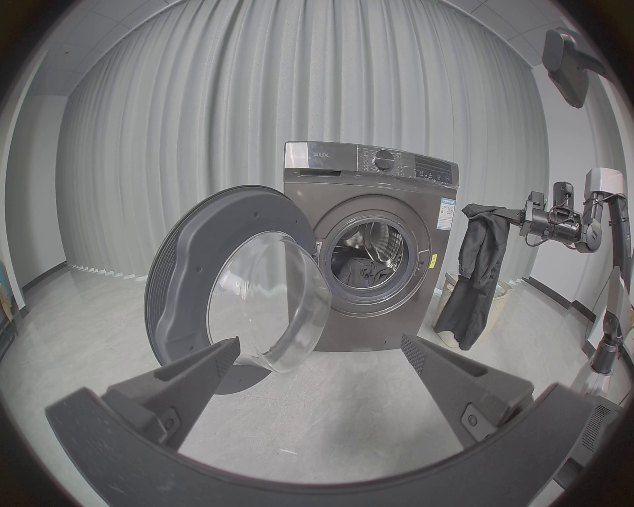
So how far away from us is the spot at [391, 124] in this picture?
32.6 in
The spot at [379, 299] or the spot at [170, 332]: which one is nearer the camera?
The spot at [170, 332]
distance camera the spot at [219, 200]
9.0 in
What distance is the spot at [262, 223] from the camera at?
11.7 in
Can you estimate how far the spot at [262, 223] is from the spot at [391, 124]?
41.1 in
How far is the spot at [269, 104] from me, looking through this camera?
31.4 in
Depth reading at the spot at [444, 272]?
46.3 in
